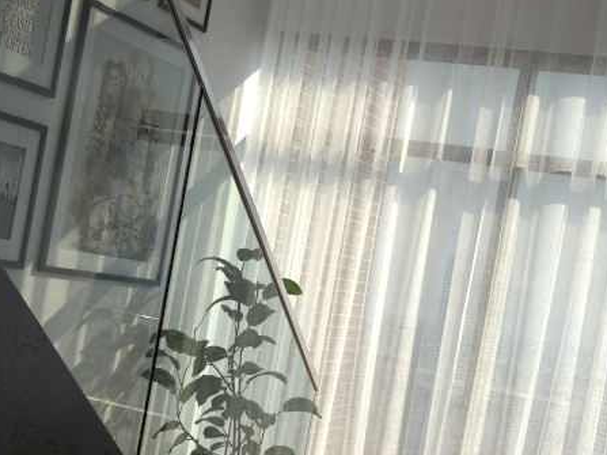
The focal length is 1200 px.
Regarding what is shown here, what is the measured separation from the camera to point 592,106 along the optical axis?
16.1ft

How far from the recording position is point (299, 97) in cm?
538

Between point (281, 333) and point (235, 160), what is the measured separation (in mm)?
640

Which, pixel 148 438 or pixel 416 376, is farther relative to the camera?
pixel 416 376

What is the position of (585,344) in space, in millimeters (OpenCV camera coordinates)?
(1111, 462, 4792)

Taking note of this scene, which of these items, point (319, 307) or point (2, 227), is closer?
point (2, 227)

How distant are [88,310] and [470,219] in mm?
2819

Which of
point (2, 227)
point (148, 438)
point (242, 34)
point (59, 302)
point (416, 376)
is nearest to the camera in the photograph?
point (2, 227)

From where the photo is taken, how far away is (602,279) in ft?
15.7

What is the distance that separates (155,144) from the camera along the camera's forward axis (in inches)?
102

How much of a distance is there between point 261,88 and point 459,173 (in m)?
0.97

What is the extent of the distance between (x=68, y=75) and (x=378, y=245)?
313cm

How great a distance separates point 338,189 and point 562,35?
1.14 meters

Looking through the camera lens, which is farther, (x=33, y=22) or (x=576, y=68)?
(x=576, y=68)

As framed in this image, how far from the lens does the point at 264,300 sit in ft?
10.6

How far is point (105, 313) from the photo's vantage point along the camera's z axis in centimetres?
250

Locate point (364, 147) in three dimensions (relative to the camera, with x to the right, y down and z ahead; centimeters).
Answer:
(27, -35, 536)

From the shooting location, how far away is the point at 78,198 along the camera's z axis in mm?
2351

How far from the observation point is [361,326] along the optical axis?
17.2ft

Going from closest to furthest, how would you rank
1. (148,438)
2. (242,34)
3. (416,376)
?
(148,438) → (416,376) → (242,34)

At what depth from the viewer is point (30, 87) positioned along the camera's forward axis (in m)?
2.16

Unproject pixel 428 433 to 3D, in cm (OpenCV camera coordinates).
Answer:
(52, 86, 499)

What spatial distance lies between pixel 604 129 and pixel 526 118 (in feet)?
1.06
